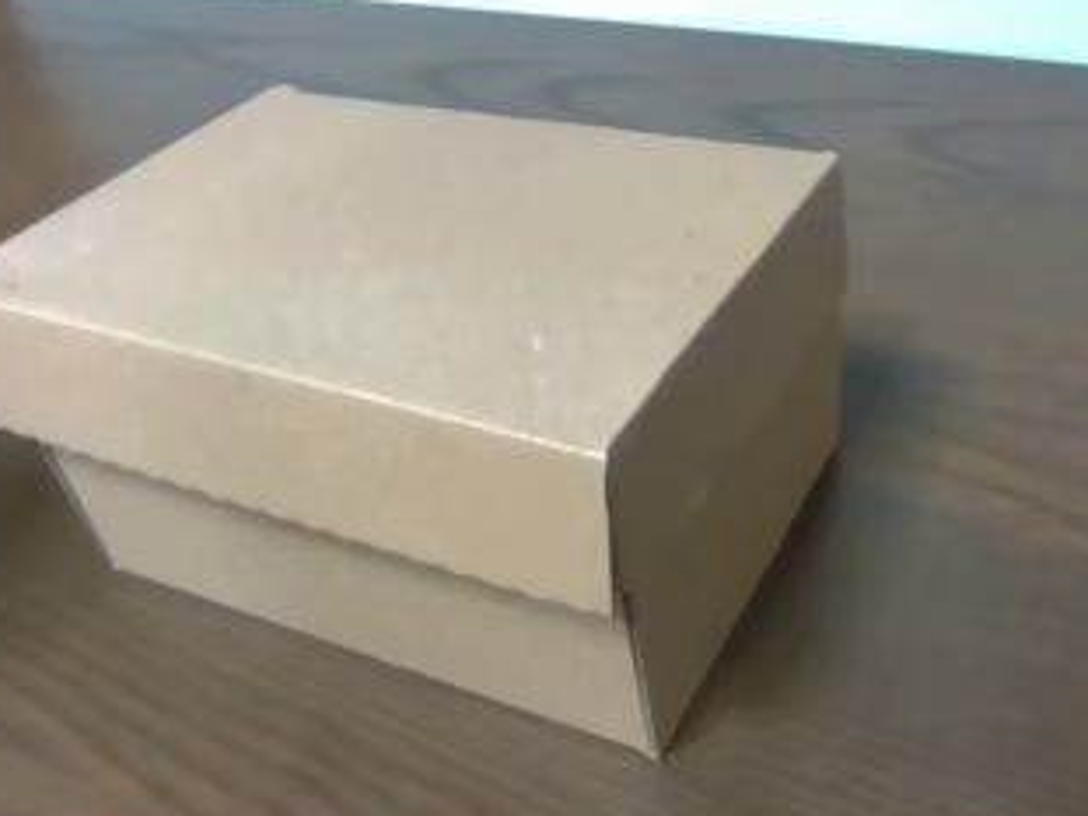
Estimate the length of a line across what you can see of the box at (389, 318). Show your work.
Real size ~ 15.6 cm
Opposite edges: (349, 647), (415, 108)
Apparent size = sqrt((415 - 349)**2 + (647 - 108)**2) = 543 px
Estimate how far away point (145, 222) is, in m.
0.297
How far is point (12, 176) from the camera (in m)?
0.589
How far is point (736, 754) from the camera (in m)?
0.282
